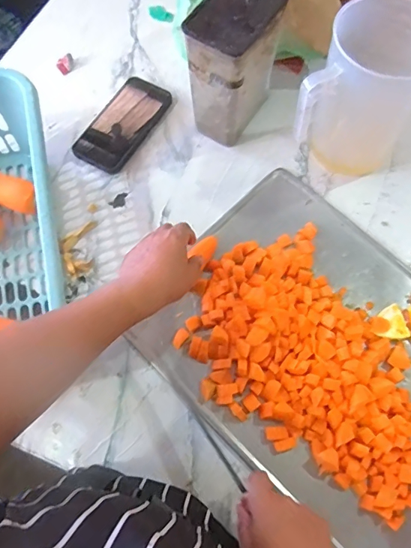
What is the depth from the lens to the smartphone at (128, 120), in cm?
68.0
